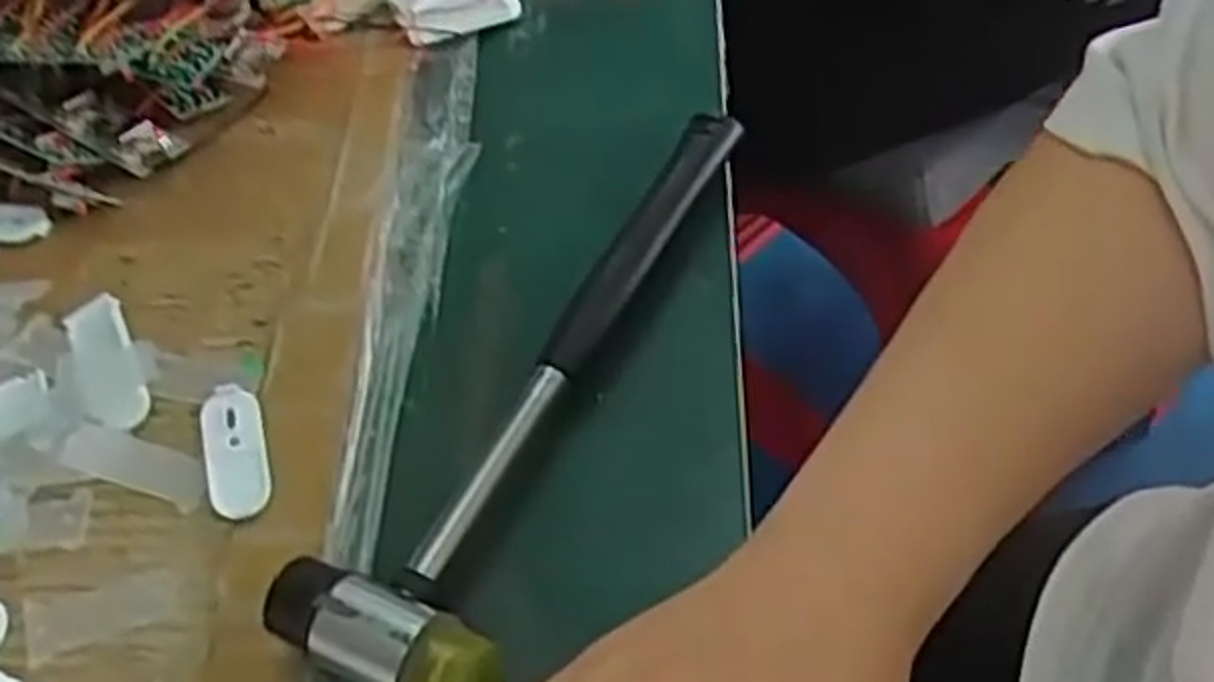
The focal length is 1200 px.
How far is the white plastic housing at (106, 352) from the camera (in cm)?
43.9
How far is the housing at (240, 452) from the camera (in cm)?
41.4
